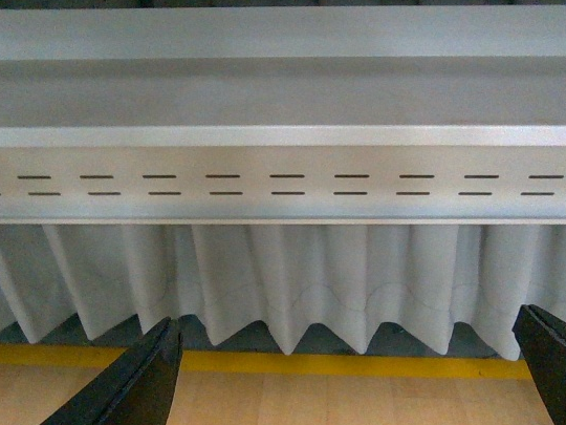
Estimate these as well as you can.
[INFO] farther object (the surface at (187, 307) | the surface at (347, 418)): the surface at (187, 307)
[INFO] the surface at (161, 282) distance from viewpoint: 801 mm
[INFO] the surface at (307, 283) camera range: 802 mm
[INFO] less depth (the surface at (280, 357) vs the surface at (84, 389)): the surface at (84, 389)
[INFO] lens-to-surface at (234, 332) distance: 837 mm
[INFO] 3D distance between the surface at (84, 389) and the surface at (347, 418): 726 mm
